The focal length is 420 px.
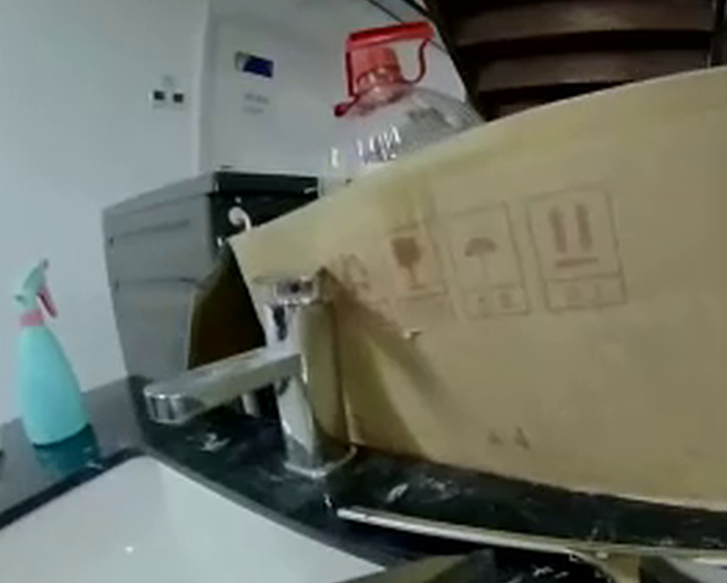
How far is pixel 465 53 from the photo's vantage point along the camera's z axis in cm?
192.8

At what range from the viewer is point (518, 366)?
26.1cm

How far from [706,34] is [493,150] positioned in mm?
1809

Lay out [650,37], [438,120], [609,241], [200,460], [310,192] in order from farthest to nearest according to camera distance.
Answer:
[650,37], [310,192], [438,120], [200,460], [609,241]

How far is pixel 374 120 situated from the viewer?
0.500 metres

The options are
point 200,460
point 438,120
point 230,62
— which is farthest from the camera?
point 230,62

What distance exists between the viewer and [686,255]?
16.8 centimetres

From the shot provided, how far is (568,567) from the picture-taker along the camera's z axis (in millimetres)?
191

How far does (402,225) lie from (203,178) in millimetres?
507

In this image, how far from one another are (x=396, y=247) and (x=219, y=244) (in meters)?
0.488

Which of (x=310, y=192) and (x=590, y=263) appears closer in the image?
(x=590, y=263)

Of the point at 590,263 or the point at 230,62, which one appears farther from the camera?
the point at 230,62

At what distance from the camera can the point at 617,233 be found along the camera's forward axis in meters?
0.192

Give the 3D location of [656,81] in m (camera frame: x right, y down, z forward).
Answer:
(0.126, -0.109, 0.159)

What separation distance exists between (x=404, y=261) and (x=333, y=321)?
94mm

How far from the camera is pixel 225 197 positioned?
71.6 cm

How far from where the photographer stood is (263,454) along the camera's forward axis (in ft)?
1.346

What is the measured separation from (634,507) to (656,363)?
0.385 feet

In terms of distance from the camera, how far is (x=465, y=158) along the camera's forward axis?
0.245m

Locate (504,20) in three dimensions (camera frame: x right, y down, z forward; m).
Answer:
(0.505, -1.223, 1.687)

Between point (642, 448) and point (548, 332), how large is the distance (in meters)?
0.103

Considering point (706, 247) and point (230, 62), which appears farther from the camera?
point (230, 62)

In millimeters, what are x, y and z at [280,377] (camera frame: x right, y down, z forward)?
(-63, 61, 329)
